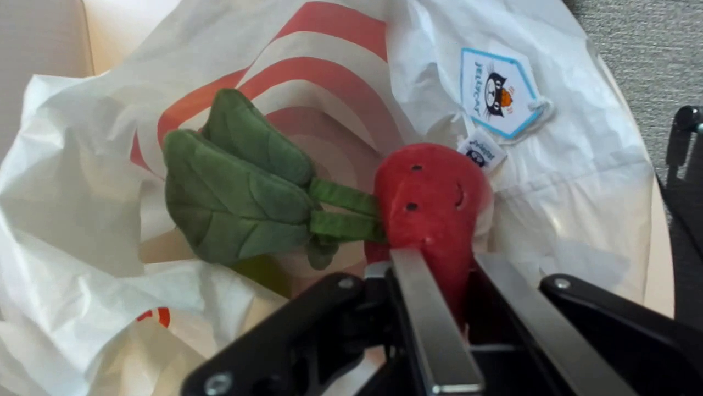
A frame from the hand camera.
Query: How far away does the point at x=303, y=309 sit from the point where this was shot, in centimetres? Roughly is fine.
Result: 10 centimetres
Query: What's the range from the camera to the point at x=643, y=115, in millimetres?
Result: 1040 millimetres
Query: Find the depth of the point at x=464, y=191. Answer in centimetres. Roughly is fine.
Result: 13 centimetres
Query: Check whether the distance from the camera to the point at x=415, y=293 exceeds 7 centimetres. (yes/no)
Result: Yes
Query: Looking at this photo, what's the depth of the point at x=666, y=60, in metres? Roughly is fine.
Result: 1.00 metres
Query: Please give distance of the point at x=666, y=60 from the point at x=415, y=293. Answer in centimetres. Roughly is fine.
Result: 124 centimetres
